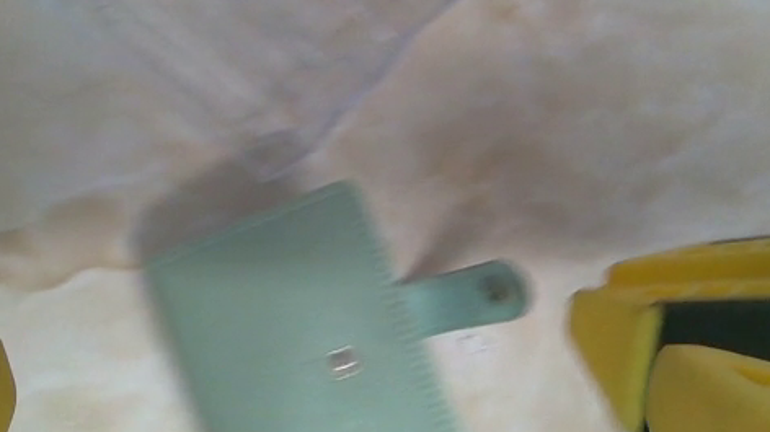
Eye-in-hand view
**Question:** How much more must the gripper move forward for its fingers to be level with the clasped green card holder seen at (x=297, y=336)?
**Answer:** 8.6 centimetres.

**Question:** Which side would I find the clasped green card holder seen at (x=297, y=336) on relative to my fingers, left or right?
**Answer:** Left.

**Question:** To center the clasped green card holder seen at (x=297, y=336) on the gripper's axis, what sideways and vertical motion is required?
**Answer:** Left by 1.0 centimetres, down by 7.3 centimetres.

